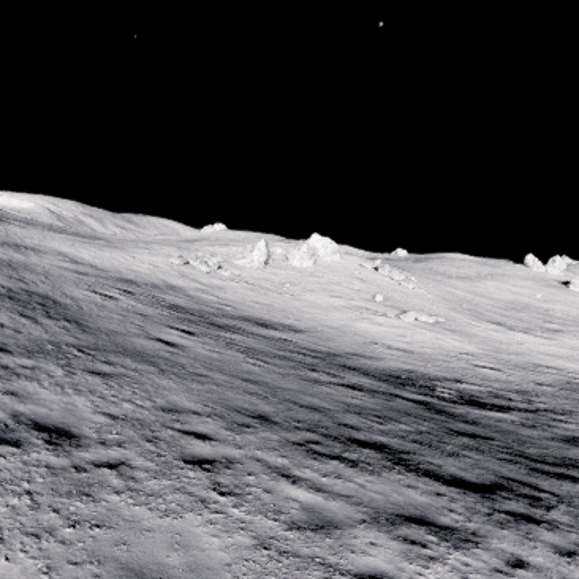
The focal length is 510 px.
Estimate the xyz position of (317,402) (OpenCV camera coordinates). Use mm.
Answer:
(758, 2905, 13703)

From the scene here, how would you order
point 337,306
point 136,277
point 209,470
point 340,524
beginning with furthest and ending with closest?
point 337,306 → point 136,277 → point 209,470 → point 340,524

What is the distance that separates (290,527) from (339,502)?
1256 millimetres

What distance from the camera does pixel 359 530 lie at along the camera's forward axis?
7.37 m

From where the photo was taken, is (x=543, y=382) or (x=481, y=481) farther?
(x=543, y=382)

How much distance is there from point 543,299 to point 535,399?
1715 inches

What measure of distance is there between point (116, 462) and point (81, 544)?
1.94 metres

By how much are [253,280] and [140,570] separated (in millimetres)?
33365

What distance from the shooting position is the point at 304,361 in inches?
765

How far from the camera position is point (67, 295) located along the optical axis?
2017 cm

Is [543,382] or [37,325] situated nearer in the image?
[37,325]

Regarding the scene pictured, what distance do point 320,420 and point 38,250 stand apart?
2514cm

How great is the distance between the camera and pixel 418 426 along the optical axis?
1363cm

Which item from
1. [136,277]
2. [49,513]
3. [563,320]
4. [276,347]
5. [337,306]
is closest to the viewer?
[49,513]

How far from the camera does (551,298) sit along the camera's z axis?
6152 cm

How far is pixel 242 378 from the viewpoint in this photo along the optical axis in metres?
14.2

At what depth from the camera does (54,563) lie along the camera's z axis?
5.46m

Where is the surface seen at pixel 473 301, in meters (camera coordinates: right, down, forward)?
(18.15, 1.02, 49.38)

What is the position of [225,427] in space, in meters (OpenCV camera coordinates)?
(-1.19, 2.57, 10.03)

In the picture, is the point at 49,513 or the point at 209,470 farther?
the point at 209,470

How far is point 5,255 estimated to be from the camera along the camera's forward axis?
26118 millimetres

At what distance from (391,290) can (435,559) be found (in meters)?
36.2

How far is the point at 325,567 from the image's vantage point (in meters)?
6.38
